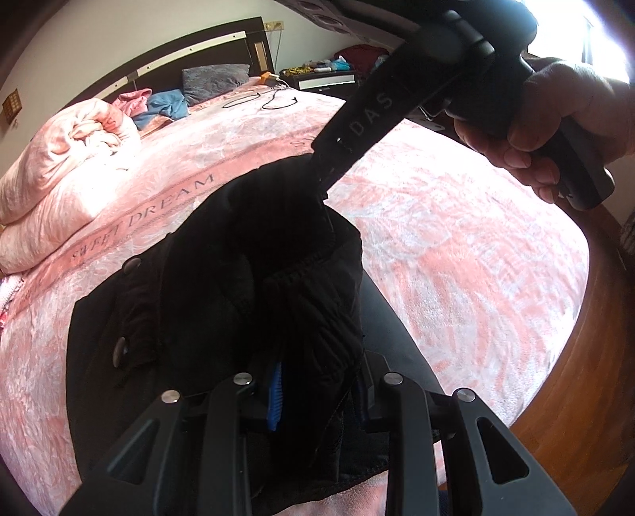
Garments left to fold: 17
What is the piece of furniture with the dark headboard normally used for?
It is a bed, normally used for sleeping or resting.

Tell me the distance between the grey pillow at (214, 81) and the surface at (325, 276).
Just about 159.9 cm.

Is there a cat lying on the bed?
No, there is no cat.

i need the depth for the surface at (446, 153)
Close to 41.7 cm.

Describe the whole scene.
A bedroom is seen from above a bed with a pink and white patterned cover, where a black garment is being held by a black gripper tool. A person's hand grips a similar tool on the right, and a bunched-up pink blanket, some folded cloth and a grey pillow lie farther back. There is a wooden floor beside the bed and a bright window in the background.

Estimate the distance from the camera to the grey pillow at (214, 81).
I'd say 103.7 cm.

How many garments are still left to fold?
17 garments

